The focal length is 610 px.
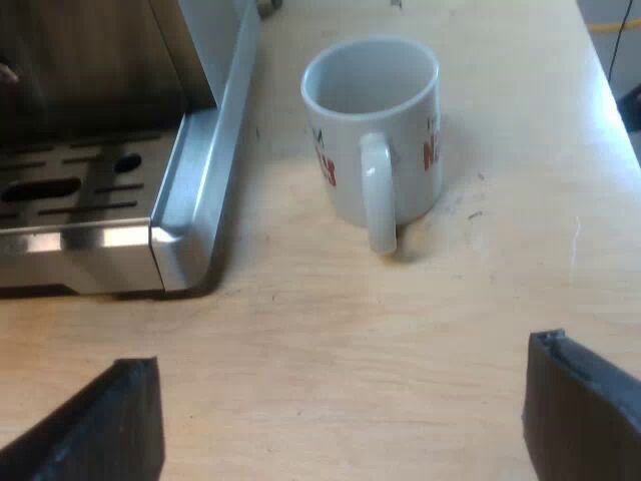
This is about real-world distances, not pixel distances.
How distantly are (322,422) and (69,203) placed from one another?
20.7 cm

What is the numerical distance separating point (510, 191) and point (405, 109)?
0.113 metres

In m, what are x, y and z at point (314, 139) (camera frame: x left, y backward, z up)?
(0.009, -0.371, 0.068)

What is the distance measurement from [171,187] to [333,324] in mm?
130

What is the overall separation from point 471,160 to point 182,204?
0.655 ft

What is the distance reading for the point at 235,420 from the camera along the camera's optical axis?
33.2cm

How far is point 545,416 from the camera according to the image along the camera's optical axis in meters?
0.100

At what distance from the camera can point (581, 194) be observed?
39.3cm

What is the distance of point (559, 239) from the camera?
1.225ft

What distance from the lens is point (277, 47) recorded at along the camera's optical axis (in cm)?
56.4

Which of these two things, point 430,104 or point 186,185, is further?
point 186,185

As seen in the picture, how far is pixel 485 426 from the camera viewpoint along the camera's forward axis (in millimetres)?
307

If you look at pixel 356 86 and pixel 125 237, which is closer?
pixel 125 237

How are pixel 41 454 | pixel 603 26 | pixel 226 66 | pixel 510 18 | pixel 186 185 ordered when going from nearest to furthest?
pixel 41 454, pixel 186 185, pixel 226 66, pixel 510 18, pixel 603 26

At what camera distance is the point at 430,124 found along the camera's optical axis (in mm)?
354

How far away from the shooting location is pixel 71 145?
42.6 cm

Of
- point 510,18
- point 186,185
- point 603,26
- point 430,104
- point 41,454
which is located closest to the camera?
point 41,454

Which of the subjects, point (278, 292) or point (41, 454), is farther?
point (278, 292)

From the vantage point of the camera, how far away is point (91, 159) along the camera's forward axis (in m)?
0.410

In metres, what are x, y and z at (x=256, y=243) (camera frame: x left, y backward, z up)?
(0.049, -0.413, 0.006)

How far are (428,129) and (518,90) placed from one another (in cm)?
15.3

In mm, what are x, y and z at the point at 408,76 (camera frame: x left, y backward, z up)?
(-49, -381, 109)

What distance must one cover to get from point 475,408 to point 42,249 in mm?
263
